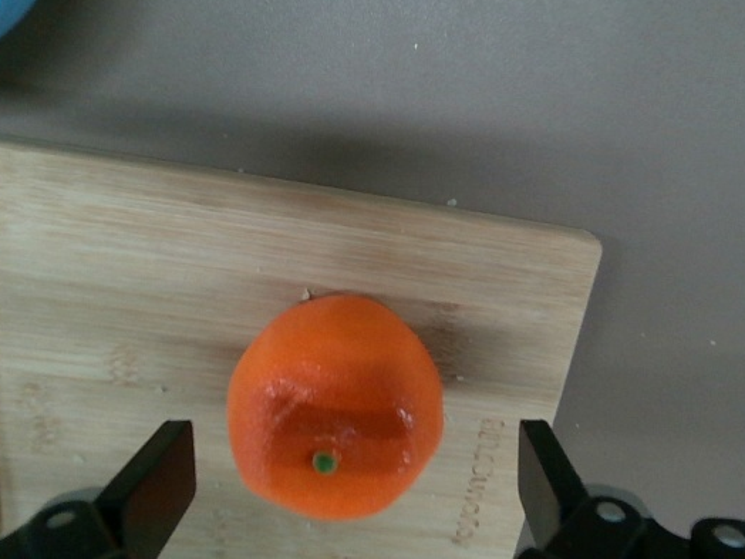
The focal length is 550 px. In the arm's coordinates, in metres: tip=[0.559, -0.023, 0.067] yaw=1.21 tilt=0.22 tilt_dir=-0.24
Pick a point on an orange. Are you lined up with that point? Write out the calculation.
Orange: pixel (336, 389)
Spot straight below the gripper: (358, 429)
Gap right in the picture: about -0.006 m
Gap up in the picture: about 0.011 m
Picture right, in the arm's axes = (cos(yaw), sin(yaw)) = (cos(1.21), sin(1.21)) = (0.353, 0.936)
Picture up, in the arm's axes = (-sin(yaw), cos(yaw)) = (-0.936, 0.353)
Move = gap right * picture right + gap up * picture up = -0.006 * (0.353, 0.936) + 0.011 * (-0.936, 0.353) = (-0.012, -0.002) m
Goal = tip + move = (0.559, -0.023) + (-0.012, -0.002) = (0.547, -0.025) m
Length of the move = sqrt((-0.012)^2 + (-0.002)^2) = 0.012 m
Lined up (within 0.02 m)? 0.012 < 0.02, so yes
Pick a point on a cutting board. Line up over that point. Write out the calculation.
Cutting board: pixel (134, 275)
Spot straight below the gripper: (358, 429)
Gap right in the picture: about -0.086 m
Gap up in the picture: about 0.029 m
Picture right, in the arm's axes = (cos(yaw), sin(yaw)) = (cos(1.21), sin(1.21)) = (0.353, 0.936)
Picture up, in the arm's axes = (-sin(yaw), cos(yaw)) = (-0.936, 0.353)
Move = gap right * picture right + gap up * picture up = -0.086 * (0.353, 0.936) + 0.029 * (-0.936, 0.353) = (-0.058, -0.070) m
Goal = tip + move = (0.559, -0.023) + (-0.058, -0.070) = (0.501, -0.093) m
Length of the move = sqrt((-0.058)^2 + (-0.070)^2) = 0.091 m
Lined up before the move (within 0.02 m)? 0.091 >= 0.02, so no
